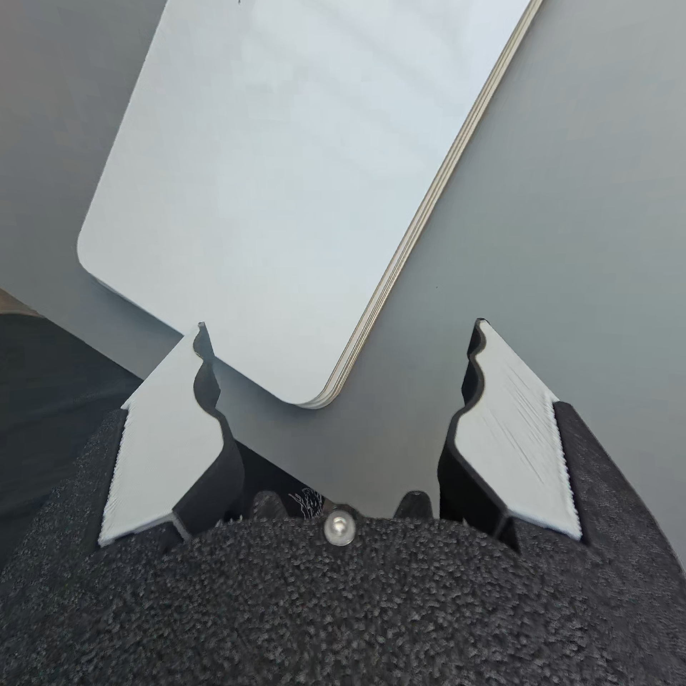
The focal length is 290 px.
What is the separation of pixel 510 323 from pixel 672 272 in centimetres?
7.9

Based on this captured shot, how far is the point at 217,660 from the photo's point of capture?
38 millimetres

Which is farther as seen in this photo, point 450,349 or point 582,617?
point 450,349

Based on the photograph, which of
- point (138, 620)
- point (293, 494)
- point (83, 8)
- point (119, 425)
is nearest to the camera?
point (138, 620)

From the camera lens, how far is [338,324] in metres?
0.165

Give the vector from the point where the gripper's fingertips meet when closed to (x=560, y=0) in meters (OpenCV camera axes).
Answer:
(0.121, -0.177, 0.008)

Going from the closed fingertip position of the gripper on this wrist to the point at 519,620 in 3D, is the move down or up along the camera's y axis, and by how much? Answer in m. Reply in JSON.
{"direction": "down", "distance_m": 0.054}

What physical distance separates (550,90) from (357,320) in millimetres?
170

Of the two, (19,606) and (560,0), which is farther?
(560,0)

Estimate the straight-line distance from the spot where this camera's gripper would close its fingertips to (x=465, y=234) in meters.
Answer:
0.094

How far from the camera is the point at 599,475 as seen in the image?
2.54 inches

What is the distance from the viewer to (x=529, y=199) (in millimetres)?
166

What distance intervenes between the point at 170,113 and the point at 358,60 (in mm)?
132

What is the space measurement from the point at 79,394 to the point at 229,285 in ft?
0.538

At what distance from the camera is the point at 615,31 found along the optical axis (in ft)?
0.507

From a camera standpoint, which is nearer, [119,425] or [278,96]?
[119,425]

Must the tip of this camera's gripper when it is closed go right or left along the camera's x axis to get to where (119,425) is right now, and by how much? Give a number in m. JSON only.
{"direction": "left", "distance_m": 0.059}

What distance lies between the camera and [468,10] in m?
0.146

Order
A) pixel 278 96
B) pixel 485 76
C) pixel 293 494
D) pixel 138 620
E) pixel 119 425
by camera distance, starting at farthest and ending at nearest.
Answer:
pixel 293 494
pixel 278 96
pixel 485 76
pixel 119 425
pixel 138 620

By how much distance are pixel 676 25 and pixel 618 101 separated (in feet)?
0.135

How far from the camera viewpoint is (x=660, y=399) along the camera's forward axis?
0.150 metres

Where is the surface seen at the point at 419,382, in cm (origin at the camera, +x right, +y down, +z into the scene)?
(4.9, 2.5, 18.3)

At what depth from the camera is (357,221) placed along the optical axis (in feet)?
0.533

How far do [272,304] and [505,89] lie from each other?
0.611 feet

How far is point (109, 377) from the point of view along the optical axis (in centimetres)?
24.7

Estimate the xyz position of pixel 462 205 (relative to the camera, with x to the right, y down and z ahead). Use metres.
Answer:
(0.073, -0.084, 0.176)

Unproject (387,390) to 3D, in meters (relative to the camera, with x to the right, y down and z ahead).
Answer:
(0.029, 0.031, 0.189)
